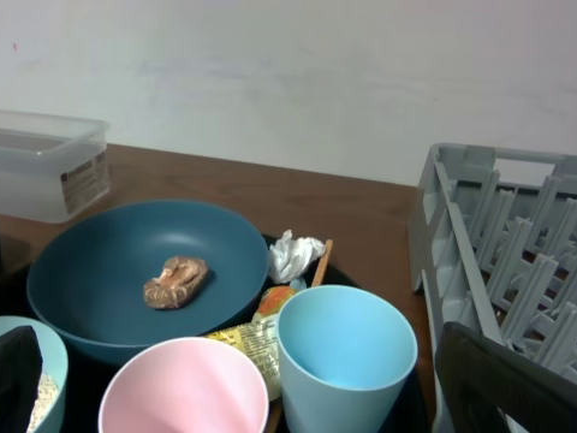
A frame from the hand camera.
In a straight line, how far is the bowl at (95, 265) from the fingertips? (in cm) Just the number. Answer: 31.9
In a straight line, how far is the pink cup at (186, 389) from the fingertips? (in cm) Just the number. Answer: 13.7
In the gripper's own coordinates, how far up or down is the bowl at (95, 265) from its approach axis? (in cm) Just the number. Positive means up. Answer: -13.2
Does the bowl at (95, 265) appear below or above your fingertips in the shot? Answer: above
